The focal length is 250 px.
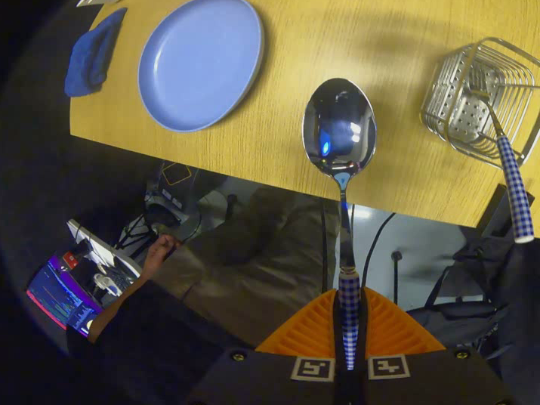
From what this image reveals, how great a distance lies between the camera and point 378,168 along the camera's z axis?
10.12 inches

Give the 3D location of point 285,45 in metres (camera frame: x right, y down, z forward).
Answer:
(0.000, -0.196, 0.224)

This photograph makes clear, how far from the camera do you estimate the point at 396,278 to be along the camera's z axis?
48.98 inches

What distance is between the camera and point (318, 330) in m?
0.10

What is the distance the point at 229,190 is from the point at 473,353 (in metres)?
1.28

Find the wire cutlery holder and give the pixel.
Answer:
[489,100]

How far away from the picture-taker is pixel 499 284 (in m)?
0.75

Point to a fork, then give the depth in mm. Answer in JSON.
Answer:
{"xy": [511, 183], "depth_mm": 101}

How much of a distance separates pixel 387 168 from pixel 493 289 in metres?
1.21

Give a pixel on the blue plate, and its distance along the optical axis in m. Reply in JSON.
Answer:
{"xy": [201, 61], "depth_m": 0.263}

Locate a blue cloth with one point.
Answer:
(92, 55)

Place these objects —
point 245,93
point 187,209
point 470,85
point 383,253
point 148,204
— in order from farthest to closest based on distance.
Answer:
point 148,204, point 383,253, point 187,209, point 245,93, point 470,85

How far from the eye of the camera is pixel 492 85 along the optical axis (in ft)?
0.48

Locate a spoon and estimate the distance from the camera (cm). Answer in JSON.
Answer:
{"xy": [339, 127], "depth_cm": 14.6}

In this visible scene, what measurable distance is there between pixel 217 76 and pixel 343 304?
0.30 m

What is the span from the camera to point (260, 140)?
0.29 m

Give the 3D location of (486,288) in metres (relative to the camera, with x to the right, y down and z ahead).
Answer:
(1.029, 0.537, 0.821)

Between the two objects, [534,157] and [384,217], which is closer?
[534,157]

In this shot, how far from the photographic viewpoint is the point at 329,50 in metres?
0.21

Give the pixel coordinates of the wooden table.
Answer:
(347, 2)

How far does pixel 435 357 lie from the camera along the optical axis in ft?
0.17

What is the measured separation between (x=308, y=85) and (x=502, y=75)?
21.5cm

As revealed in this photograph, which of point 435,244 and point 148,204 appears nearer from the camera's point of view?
point 435,244
